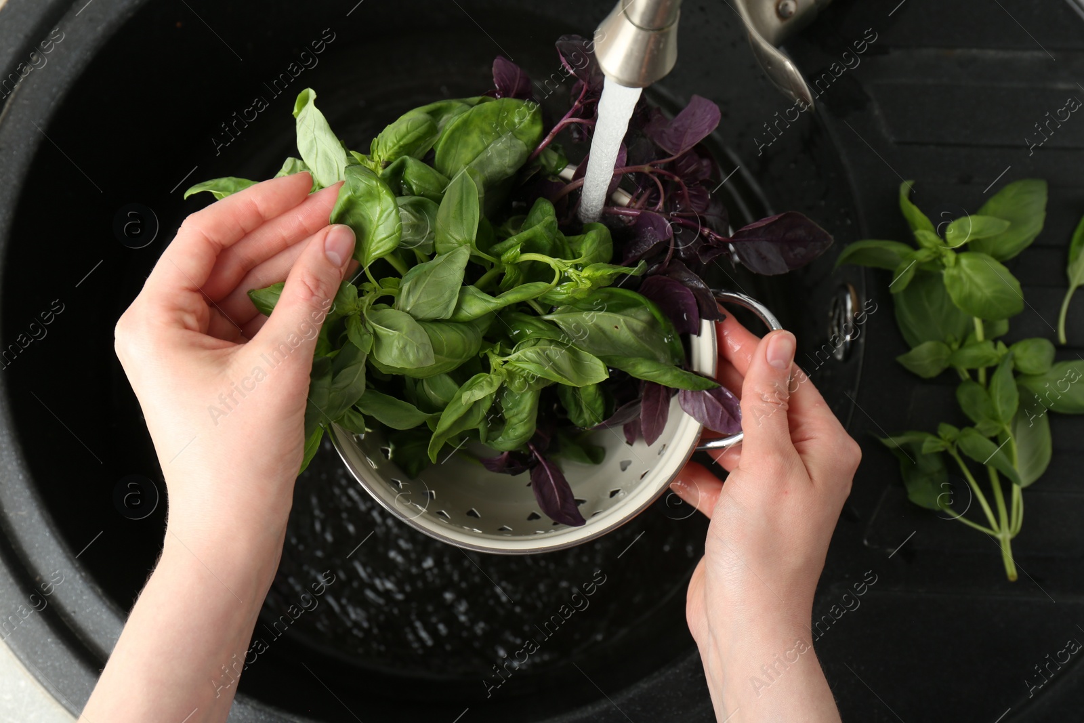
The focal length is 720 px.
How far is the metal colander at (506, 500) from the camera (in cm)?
50.4
